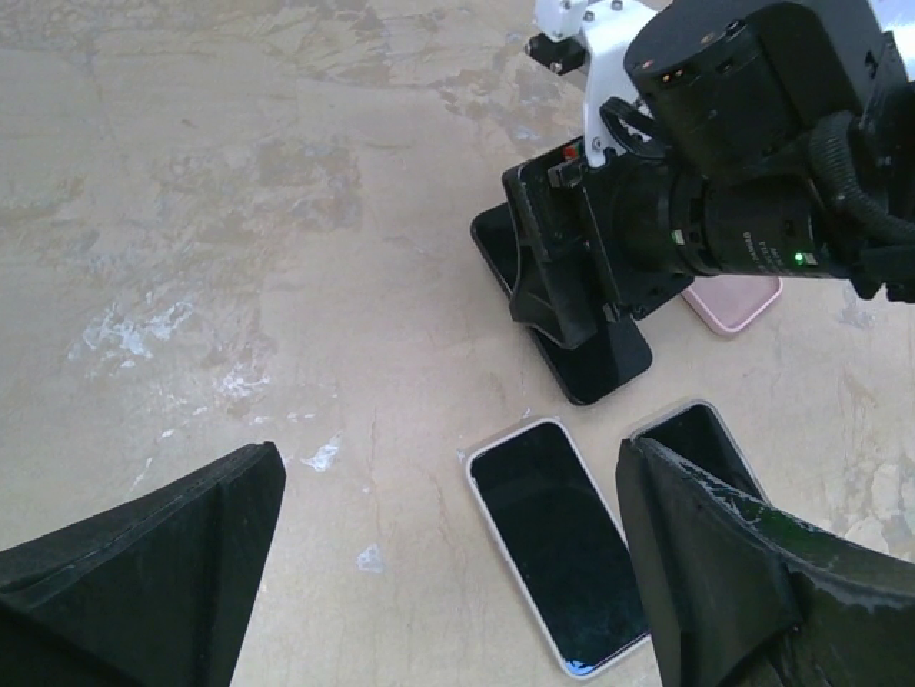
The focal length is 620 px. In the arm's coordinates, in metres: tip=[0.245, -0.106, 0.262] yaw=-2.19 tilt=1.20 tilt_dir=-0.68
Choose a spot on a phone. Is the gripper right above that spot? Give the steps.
Phone: at (556, 533)
Where the gripper would land: (406, 534)
Error right in the image: about 0.095 m
Error up in the image: about 0.001 m
Image right, in the arm's axes = (cos(yaw), sin(yaw)) = (cos(-2.19), sin(-2.19)) = (-0.580, -0.814)
Image up, in the arm's axes = (-sin(yaw), cos(yaw)) = (0.814, -0.580)
Move = error right * image right + error up * image up = 0.095 * (-0.580, -0.814) + 0.001 * (0.814, -0.580) = (-0.054, -0.078) m
New position = tip + move = (0.245, -0.106) + (-0.054, -0.078) = (0.191, -0.184) m
Distance to move = sqrt((-0.054)^2 + (-0.078)^2) = 0.095 m
Lined up (within 0.02 m)? 0.095 >= 0.02, so no
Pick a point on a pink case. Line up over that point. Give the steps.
Pink case: at (729, 299)
Where the gripper would land: (406, 534)
Error right in the image: about 0.242 m
Error up in the image: about 0.177 m
Image right, in the arm's axes = (cos(yaw), sin(yaw)) = (cos(-2.19), sin(-2.19)) = (-0.580, -0.814)
Image up, in the arm's axes = (-sin(yaw), cos(yaw)) = (0.814, -0.580)
Move = error right * image right + error up * image up = 0.242 * (-0.580, -0.814) + 0.177 * (0.814, -0.580) = (0.004, -0.300) m
New position = tip + move = (0.245, -0.106) + (0.004, -0.300) = (0.249, -0.406) m
Distance to move = sqrt(0.004^2 + (-0.300)^2) = 0.300 m
Lined up already (within 0.02 m)? 0.300 >= 0.02, so no
